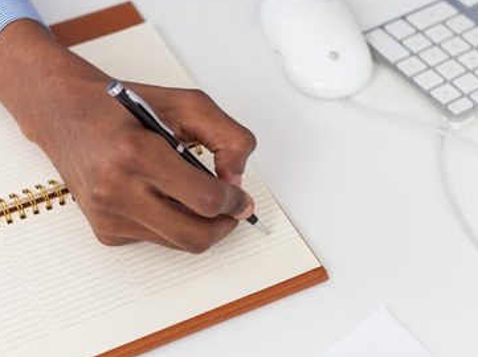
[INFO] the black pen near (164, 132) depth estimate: 76.5 centimeters
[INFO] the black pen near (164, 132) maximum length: 13.0 centimeters
